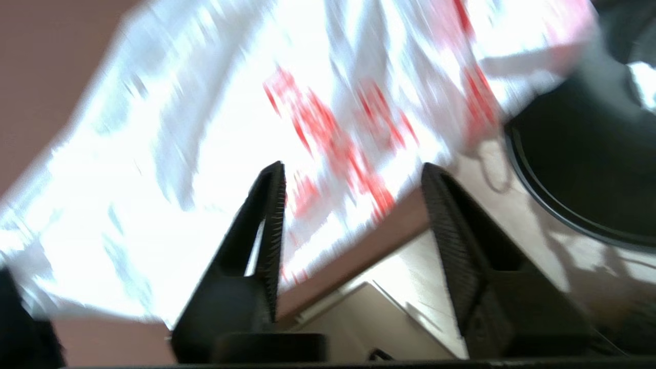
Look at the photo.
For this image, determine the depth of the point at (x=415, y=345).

About 1.30 m.

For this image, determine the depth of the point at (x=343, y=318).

About 1.40 m.

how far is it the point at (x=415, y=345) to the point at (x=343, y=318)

About 0.31 m.

